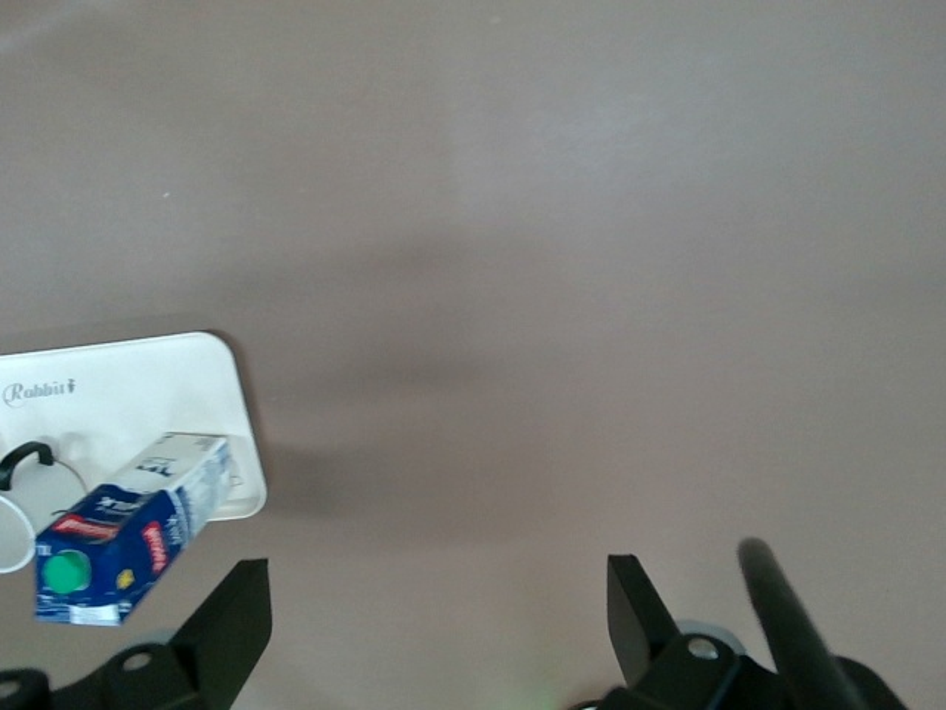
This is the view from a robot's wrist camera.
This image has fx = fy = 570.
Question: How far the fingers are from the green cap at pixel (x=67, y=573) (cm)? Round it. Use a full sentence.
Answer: The separation between the fingertips and the green cap at pixel (x=67, y=573) measures 43 cm.

